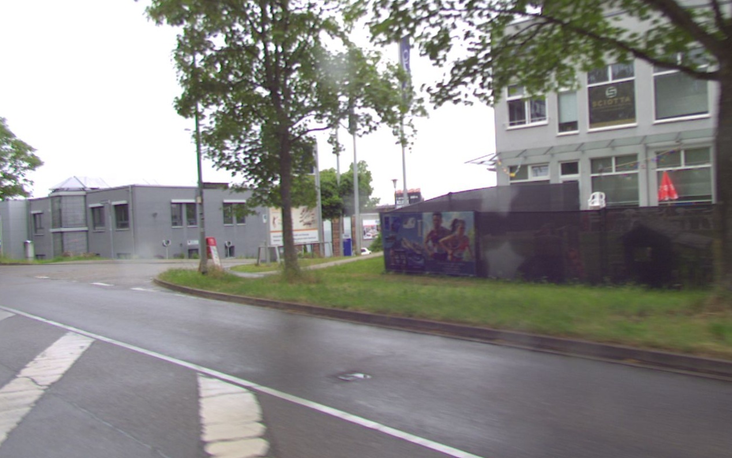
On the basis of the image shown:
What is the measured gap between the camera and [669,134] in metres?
20.8

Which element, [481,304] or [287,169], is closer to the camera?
[481,304]

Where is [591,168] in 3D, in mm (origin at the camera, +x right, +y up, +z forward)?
(9163, 2372, 22704)

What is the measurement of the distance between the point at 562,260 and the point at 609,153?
425 inches

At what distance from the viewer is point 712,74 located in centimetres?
704

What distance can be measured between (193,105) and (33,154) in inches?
1014

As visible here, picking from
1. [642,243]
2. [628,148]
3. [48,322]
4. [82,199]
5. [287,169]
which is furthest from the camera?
[82,199]

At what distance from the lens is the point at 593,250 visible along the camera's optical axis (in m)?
12.8

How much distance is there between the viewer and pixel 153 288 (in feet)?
51.3

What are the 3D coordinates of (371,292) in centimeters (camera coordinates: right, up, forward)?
(13, -116, 1083)

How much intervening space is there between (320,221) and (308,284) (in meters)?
11.9

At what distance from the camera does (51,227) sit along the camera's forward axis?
160 feet

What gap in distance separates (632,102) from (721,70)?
52.5 feet

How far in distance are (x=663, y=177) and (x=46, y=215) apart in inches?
1993

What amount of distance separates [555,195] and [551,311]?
52.7 ft

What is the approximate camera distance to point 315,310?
10.4 metres

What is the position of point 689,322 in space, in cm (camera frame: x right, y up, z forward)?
(383, -108, 655)

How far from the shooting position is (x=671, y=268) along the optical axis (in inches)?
458

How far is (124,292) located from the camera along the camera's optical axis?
14913 millimetres

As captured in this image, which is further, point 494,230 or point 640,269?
point 494,230

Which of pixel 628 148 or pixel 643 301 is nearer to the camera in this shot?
pixel 643 301

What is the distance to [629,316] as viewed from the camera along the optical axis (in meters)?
7.10

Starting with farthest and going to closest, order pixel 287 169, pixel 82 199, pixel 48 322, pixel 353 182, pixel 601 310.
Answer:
pixel 82 199 → pixel 353 182 → pixel 287 169 → pixel 48 322 → pixel 601 310
